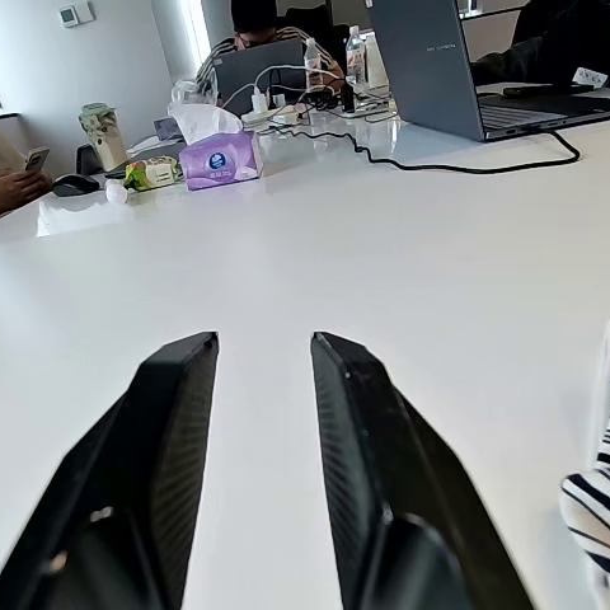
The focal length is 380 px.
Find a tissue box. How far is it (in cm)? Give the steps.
Pixel: (220, 159)
Endpoints: (181, 166), (259, 152)
Apparent size = √((259 - 181)² + (166 - 152)²) = 79 px
Actual size ≈ 13.2 cm
Depth = focal length · actual size / apparent size = 380 · 13.2 / 79 = 63.5 cm
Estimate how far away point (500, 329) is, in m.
0.221
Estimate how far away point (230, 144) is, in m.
0.631
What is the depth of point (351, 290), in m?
0.292
